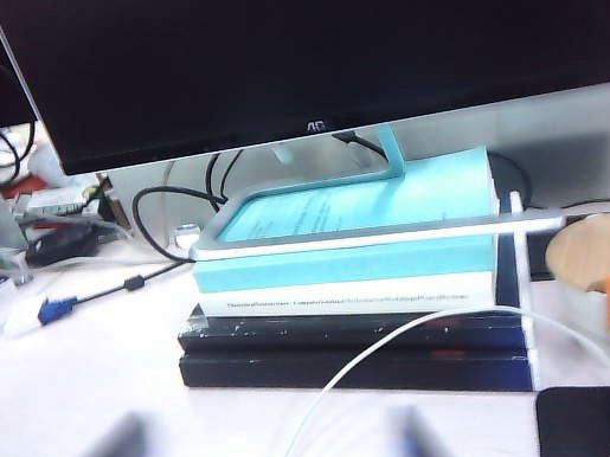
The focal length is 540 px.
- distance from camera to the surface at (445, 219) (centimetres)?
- 42.3 centimetres
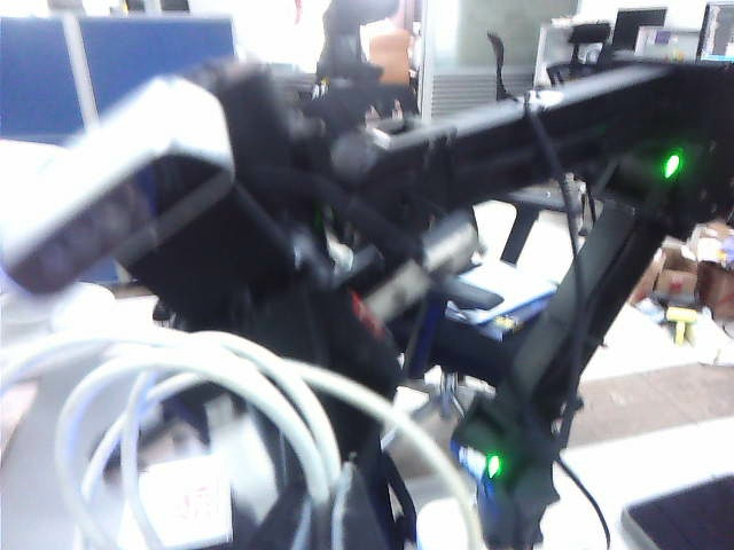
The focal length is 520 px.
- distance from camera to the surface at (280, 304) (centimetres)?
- 18.0 centimetres
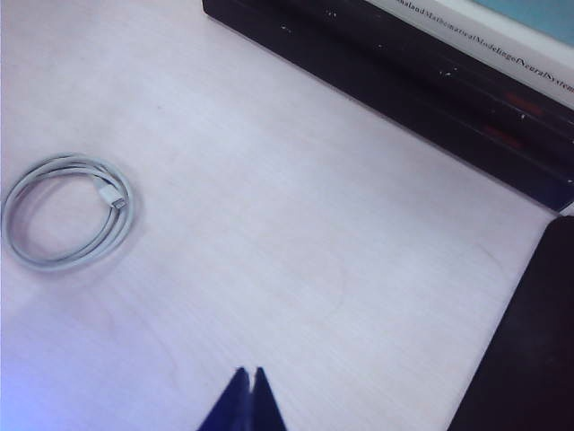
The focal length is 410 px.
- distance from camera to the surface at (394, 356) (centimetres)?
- 23.9 centimetres
